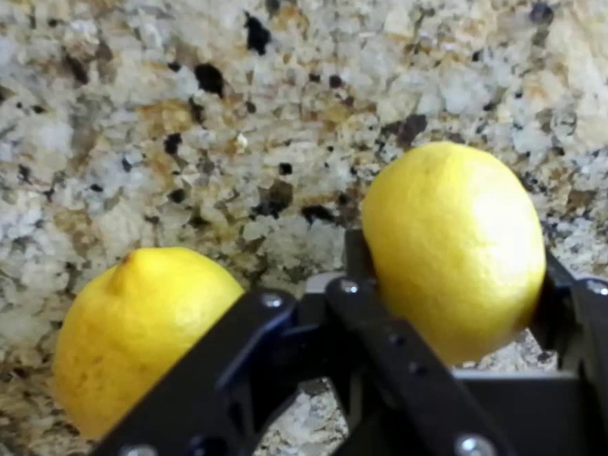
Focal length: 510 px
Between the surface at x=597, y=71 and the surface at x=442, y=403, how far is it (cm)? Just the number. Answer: 15.6
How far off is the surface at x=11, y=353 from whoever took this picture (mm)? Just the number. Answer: 214
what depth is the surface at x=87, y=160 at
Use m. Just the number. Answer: 0.186
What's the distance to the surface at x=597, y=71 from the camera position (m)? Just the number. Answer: 0.176
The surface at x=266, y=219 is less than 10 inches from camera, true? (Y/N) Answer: Y.
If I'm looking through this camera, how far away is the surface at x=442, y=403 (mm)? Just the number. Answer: 77
